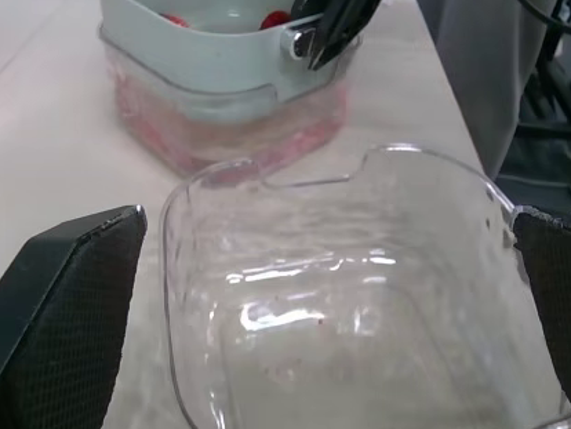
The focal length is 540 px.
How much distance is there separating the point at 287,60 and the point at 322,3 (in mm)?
47

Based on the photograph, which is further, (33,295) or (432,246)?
(432,246)

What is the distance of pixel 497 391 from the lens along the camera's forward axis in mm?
253

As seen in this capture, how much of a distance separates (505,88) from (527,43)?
0.322ft

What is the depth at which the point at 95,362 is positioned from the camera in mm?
76

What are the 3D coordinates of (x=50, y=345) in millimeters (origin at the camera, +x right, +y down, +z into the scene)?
(-28, 15, 64)

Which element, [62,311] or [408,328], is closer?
[62,311]

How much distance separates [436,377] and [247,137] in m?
0.18

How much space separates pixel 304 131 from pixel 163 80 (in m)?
0.11

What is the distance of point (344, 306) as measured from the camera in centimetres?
28.7

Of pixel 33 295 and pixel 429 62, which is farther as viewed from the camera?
pixel 429 62

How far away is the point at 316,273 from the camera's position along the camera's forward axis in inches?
11.87

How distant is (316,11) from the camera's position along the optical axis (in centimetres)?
32.6

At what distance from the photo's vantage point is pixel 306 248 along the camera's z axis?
0.31 meters

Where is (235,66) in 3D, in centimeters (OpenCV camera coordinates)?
(-2.8, -8.1, 29.4)

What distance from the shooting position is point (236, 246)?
0.31 metres

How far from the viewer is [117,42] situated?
33.9 cm
